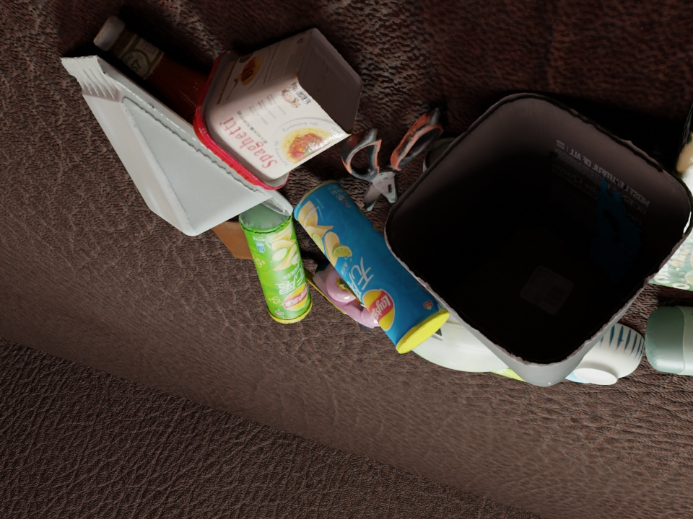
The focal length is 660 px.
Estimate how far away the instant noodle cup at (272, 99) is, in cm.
62.1
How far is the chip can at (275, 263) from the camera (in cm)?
95.3
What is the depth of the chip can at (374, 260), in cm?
76.2
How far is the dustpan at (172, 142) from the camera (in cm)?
75.8
